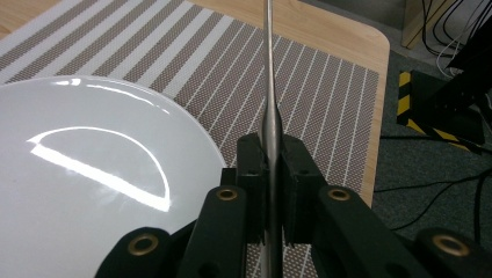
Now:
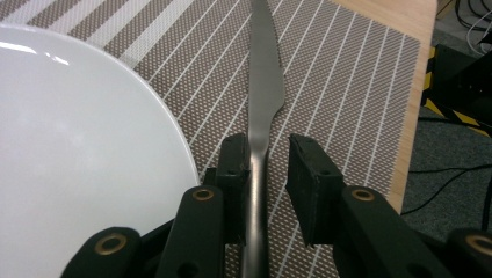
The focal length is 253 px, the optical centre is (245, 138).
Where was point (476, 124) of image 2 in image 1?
[456, 140]
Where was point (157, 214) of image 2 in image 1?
[201, 199]
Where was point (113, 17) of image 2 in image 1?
[152, 67]
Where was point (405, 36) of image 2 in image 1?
[367, 70]
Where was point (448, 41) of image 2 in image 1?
[420, 67]
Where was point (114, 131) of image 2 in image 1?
[165, 145]
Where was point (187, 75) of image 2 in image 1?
[210, 106]
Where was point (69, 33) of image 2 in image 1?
[122, 79]
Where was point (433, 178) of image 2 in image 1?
[423, 193]
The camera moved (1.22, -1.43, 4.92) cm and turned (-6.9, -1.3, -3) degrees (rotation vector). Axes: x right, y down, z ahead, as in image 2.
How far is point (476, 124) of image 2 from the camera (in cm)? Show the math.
In image 1: (456, 140)
Lens distortion: small
Corrected for the turn = (456, 140) rotated by (6.9, 1.3, 3) degrees = (467, 121)
Parallax in x = 467 - 476 = -9 px, too small to triangulate
Depth by eye ≈ 91.3 cm
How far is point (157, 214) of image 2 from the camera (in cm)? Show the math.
In image 1: (201, 199)
Lens distortion: small
Corrected for the turn = (201, 199) rotated by (6.9, 1.3, 3) degrees = (205, 165)
Parallax in y = 165 - 214 = -49 px
Pixels from centre = 165 - 138 = 27 px
Depth = (focal length × move down - pixels from centre × move ahead) / parallax = (253 × (-1.43) - 27 × 4.92) / (-49) = (-361.79 - 132.84) / (-49) = -494.63 / (-49) = 10.1 cm
